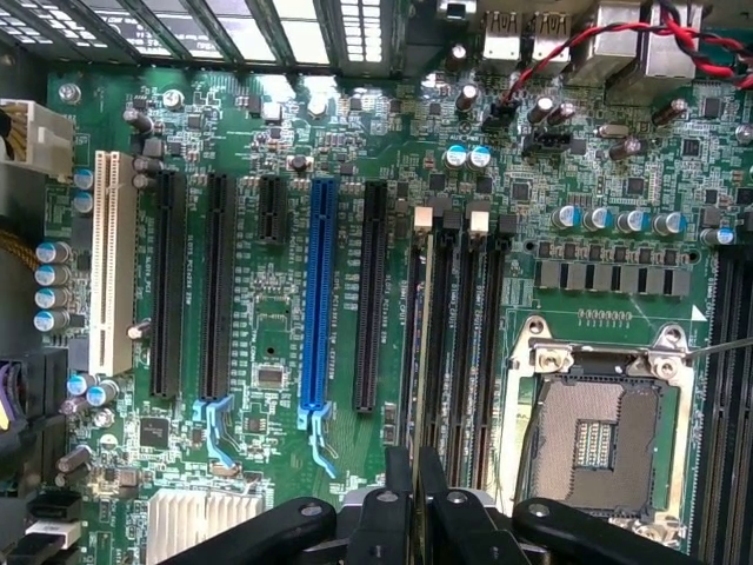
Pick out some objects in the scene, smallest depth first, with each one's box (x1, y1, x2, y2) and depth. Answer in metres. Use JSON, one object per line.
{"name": "cylindrical capacitor", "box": [652, 98, 688, 126], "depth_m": 0.171}
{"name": "cylindrical capacitor", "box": [547, 102, 575, 126], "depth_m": 0.173}
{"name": "cylindrical capacitor", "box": [455, 84, 479, 112], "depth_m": 0.173}
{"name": "cylindrical capacitor", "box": [527, 97, 554, 125], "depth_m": 0.173}
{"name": "white PCI slot", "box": [89, 151, 138, 377], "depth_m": 0.173}
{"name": "cylindrical capacitor", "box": [608, 138, 641, 161], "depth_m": 0.174}
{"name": "cylindrical capacitor", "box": [653, 212, 685, 237], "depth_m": 0.178}
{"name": "cylindrical capacitor", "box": [122, 108, 153, 133], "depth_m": 0.179}
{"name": "cylindrical capacitor", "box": [582, 207, 612, 231], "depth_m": 0.179}
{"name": "cylindrical capacitor", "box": [552, 205, 580, 230], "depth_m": 0.179}
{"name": "cylindrical capacitor", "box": [35, 241, 72, 264], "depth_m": 0.181}
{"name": "cylindrical capacitor", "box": [34, 265, 71, 286], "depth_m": 0.181}
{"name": "cylindrical capacitor", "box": [700, 228, 734, 246], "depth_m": 0.181}
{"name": "cylindrical capacitor", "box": [33, 310, 71, 332], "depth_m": 0.182}
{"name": "black expansion slot", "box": [199, 173, 236, 400], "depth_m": 0.182}
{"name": "black expansion slot", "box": [353, 181, 387, 413], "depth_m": 0.183}
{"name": "black expansion slot", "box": [151, 171, 187, 398], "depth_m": 0.183}
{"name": "cylindrical capacitor", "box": [86, 380, 119, 407], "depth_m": 0.184}
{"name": "cylindrical capacitor", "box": [56, 445, 92, 473], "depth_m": 0.189}
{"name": "black expansion slot", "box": [691, 246, 753, 565], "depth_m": 0.190}

